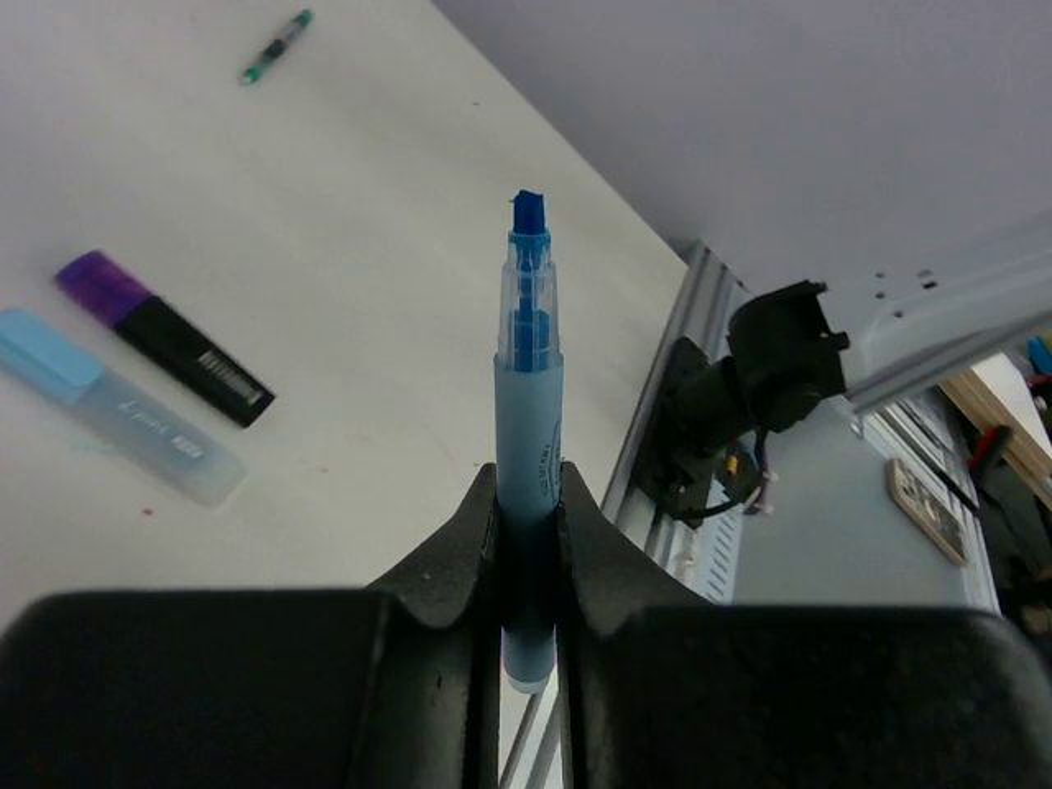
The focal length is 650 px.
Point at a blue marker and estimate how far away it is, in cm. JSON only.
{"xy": [528, 362], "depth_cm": 10.3}
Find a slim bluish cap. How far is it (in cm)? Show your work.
Position in the image: (38, 354)
Edge pixels: (25, 382), (58, 332)
Size in pixels = sqrt((58 - 25)^2 + (382 - 332)^2) = 60 px
Physical size: about 2.4 cm
Depth = focal length * physical size / size in pixels = 650 * 2.4 / 60 = 26.0 cm
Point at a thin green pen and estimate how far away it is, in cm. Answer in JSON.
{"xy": [293, 28], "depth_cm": 47.8}
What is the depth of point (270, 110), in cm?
43.0
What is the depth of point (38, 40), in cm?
34.6
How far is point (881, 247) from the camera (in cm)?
70.9
